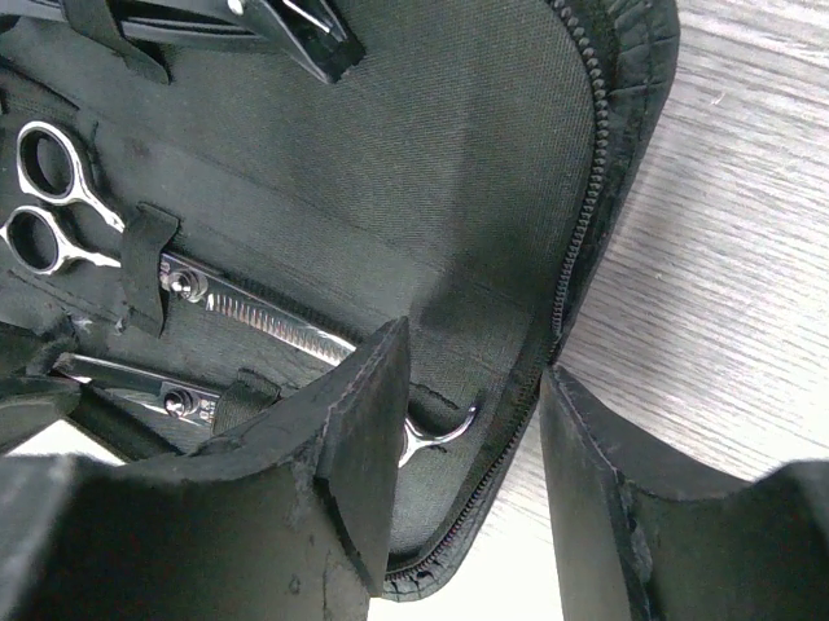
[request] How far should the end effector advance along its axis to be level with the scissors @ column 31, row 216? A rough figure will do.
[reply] 6 cm
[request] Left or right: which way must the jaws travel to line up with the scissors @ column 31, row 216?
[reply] left
